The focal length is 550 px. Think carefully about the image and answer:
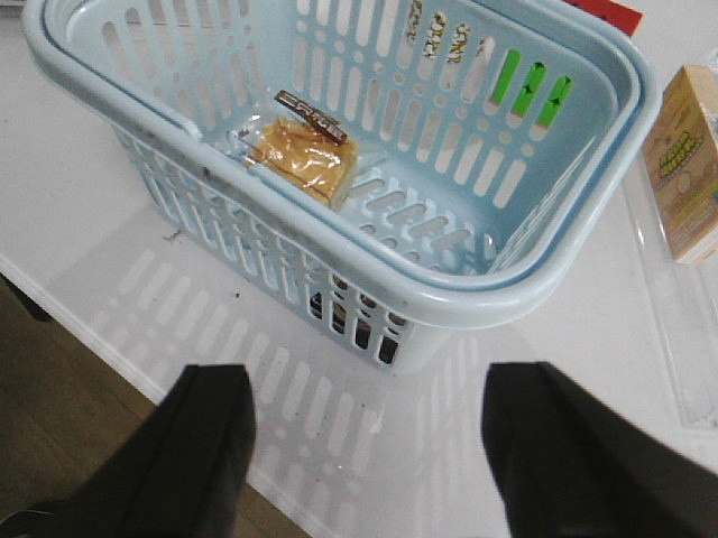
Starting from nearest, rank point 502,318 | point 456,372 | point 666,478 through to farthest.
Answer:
point 666,478, point 502,318, point 456,372

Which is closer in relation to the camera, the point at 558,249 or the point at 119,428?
the point at 558,249

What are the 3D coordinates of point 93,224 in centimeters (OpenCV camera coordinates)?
(-20.8, -2.5, 44.3)

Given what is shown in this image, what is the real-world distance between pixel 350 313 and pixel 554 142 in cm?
18.2

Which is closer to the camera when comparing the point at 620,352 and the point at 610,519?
the point at 610,519

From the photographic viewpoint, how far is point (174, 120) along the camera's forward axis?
0.262 m

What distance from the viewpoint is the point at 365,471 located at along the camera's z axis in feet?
1.198

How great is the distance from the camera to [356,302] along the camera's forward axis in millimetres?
315

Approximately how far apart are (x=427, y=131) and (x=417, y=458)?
0.256 meters

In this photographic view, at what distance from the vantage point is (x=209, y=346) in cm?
39.9

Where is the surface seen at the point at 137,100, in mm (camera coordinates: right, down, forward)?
(-106, -76, 270)

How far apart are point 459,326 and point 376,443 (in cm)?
17.4

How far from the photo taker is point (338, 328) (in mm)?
382

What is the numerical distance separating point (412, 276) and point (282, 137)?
24.3 cm

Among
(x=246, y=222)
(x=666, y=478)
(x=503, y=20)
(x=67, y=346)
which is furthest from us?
(x=67, y=346)

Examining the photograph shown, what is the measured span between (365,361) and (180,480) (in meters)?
0.326

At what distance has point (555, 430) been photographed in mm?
92

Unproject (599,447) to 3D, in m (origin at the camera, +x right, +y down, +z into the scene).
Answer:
(0.036, 0.028, 0.082)

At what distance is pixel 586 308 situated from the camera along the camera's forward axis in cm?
44.4

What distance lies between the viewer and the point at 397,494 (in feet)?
1.180

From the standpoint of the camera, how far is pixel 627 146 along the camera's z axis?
28.0cm

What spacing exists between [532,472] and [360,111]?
421 mm

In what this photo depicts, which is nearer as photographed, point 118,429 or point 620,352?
point 620,352
